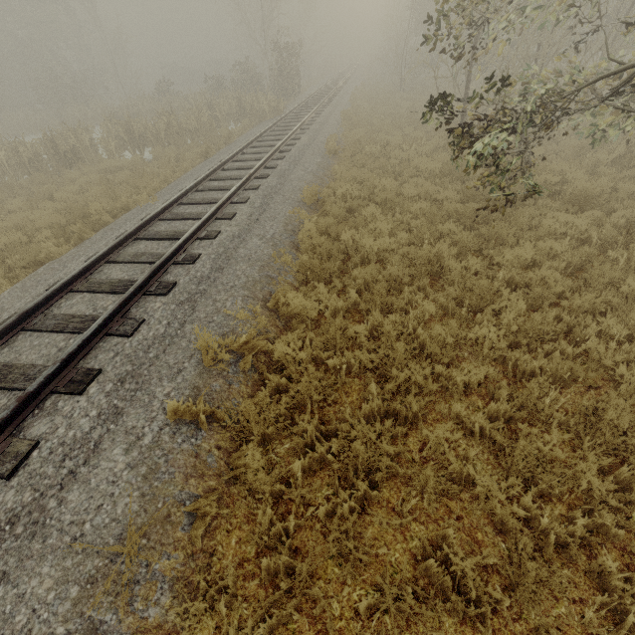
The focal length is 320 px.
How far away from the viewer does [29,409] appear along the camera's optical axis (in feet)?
12.5

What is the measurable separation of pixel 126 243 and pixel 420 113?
1688 cm

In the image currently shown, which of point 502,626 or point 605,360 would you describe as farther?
point 605,360

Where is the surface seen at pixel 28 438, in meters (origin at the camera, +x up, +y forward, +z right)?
(-1.37, 3.60, -3.27)

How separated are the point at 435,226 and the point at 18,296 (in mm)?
8949

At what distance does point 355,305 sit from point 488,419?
2.83 m

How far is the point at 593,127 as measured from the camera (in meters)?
6.77

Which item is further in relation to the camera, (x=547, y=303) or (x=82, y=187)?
(x=82, y=187)

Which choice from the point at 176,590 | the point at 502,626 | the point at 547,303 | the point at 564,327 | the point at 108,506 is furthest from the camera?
the point at 547,303

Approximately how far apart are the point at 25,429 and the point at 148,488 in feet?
5.83

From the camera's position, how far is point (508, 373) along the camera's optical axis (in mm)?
4485

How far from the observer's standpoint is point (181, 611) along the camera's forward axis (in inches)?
108

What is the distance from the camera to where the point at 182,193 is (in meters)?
9.09

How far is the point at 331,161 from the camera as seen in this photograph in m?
12.1

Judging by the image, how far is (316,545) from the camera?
3.17 m

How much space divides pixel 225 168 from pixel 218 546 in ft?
36.9

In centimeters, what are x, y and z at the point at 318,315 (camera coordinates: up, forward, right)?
(5, 586, 3)

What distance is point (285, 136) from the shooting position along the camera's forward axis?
14.7 m

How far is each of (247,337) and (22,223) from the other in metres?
9.81

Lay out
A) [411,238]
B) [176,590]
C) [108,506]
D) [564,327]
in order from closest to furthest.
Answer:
[176,590]
[108,506]
[564,327]
[411,238]

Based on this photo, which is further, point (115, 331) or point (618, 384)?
point (115, 331)

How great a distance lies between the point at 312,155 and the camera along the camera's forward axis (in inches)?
490
